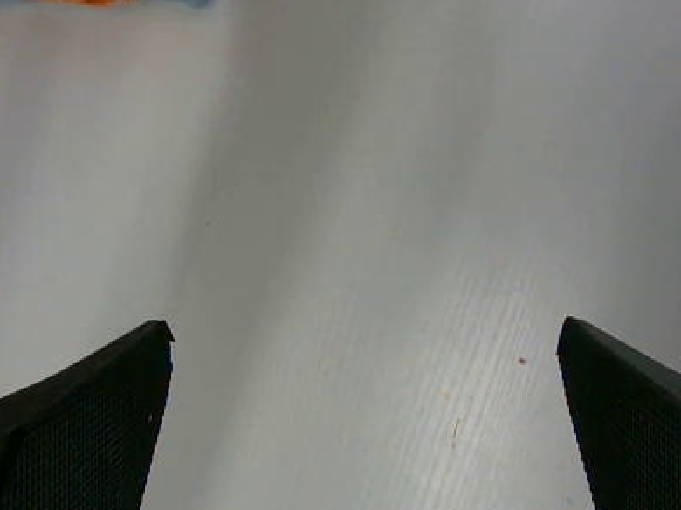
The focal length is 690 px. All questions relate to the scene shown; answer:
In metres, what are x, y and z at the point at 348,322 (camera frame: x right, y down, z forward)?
(0.004, 0.033, 0.338)

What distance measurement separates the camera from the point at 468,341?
0.31 m

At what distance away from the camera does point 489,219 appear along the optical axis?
0.30 metres

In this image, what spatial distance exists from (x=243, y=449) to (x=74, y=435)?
0.887 feet

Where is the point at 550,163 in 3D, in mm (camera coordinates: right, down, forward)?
(92, -40, 293)

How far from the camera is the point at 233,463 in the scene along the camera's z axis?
0.37 meters

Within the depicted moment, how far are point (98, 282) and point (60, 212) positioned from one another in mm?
61

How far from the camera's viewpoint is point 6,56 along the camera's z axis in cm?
50.0

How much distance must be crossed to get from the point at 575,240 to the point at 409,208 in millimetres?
80

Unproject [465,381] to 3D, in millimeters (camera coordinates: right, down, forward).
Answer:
(56, 57, 305)

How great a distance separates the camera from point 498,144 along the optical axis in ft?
1.00

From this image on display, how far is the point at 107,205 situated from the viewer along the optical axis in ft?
1.42

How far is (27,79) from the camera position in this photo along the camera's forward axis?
0.48 m

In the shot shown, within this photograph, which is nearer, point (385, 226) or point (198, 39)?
point (385, 226)

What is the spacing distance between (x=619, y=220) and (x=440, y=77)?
4.24 inches

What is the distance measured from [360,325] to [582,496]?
4.91 inches

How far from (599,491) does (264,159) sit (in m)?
0.28

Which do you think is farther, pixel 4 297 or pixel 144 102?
pixel 4 297

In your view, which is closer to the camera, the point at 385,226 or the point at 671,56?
the point at 671,56

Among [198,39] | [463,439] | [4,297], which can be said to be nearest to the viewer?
[463,439]

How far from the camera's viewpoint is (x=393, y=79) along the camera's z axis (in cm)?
33.6

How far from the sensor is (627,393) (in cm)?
11.0

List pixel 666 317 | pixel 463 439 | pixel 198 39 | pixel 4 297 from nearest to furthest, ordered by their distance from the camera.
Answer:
pixel 666 317
pixel 463 439
pixel 198 39
pixel 4 297
